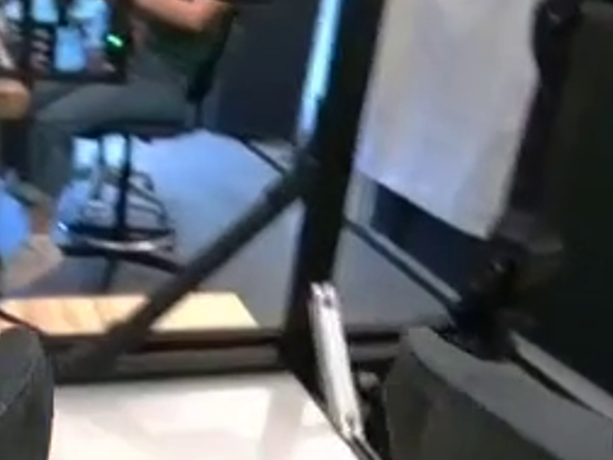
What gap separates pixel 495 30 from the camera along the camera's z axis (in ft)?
9.640

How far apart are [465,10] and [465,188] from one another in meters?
0.646

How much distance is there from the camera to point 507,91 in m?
2.897

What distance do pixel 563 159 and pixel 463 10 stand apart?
7.622 feet

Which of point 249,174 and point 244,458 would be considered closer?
point 244,458

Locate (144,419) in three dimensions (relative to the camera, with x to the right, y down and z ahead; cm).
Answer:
(-15.1, 17.6, 71.7)

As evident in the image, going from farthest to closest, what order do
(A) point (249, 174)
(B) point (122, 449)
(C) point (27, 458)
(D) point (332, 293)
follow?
(A) point (249, 174) > (D) point (332, 293) > (B) point (122, 449) > (C) point (27, 458)

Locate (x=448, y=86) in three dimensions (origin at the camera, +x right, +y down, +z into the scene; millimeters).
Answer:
(510, -538, 3130)

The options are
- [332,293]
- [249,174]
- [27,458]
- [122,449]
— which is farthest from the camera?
[249,174]

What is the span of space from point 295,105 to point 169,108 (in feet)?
5.587

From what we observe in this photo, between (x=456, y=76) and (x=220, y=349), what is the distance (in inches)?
96.71

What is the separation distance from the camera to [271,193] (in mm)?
771

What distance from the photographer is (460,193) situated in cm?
311.9

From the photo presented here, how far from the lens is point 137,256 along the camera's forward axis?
8.839 feet

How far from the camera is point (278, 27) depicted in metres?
3.923

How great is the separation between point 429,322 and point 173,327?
311 mm

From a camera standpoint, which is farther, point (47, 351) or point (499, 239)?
point (499, 239)

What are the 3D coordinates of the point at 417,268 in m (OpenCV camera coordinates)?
(0.424, 0.158, 3.347)

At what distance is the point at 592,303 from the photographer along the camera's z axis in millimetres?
2652

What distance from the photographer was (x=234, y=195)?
11.527 ft

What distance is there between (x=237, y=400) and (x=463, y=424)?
71.6cm

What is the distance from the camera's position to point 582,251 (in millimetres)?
2668

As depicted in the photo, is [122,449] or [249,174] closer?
[122,449]
